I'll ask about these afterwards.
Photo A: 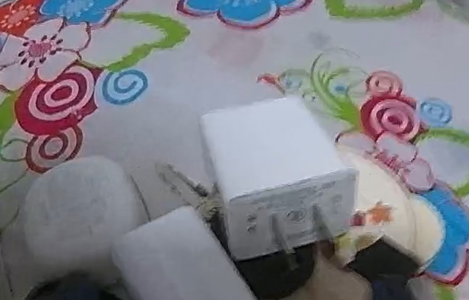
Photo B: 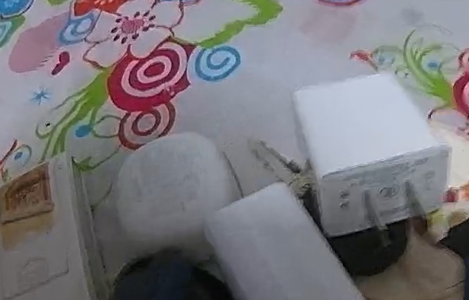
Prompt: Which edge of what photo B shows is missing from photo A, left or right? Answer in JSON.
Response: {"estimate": "left"}

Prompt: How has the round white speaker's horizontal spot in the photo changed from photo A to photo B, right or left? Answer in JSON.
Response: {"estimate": "right"}

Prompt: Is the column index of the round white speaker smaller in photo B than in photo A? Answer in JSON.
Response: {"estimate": "no"}

